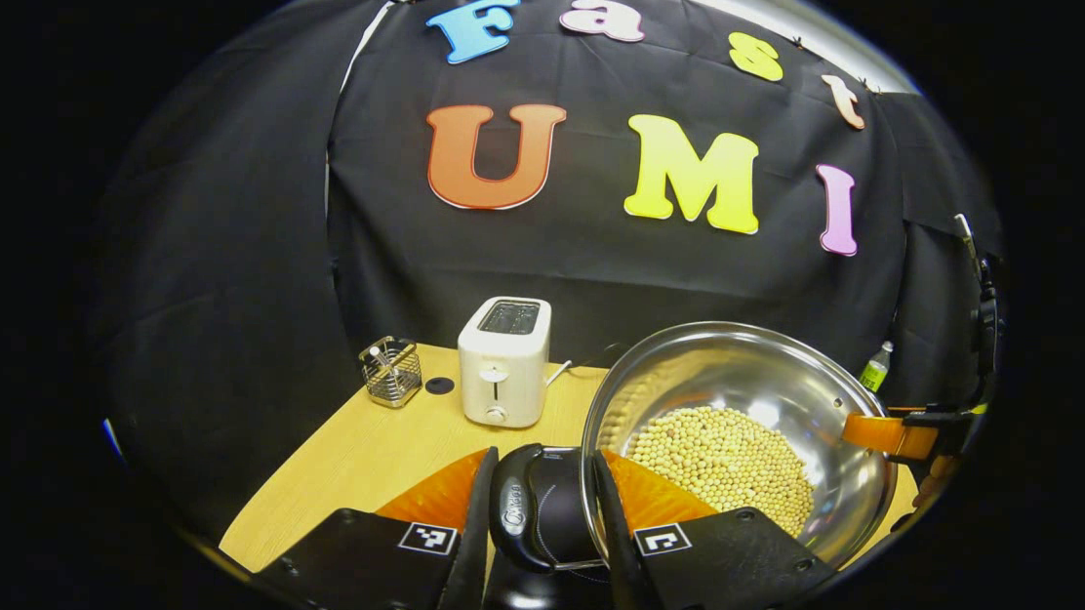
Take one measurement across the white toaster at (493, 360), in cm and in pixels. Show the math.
True size ~ 11.4 cm
Edges: (459, 358), (545, 364)
Apparent size = sqrt((545 - 459)**2 + (364 - 358)**2) = 86 px
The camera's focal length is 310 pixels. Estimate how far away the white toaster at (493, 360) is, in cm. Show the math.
Distance from the camera = focal length * true size / apparent size = 310 * 11.4 / 86 = 41.1 cm
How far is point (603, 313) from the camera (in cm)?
69.5
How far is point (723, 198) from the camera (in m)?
0.60
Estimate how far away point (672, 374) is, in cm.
21.8
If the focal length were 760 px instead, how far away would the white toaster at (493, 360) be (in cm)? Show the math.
Distance from the camera = focal length * true size / apparent size = 760 * 11.4 / 86 = 100.7 cm
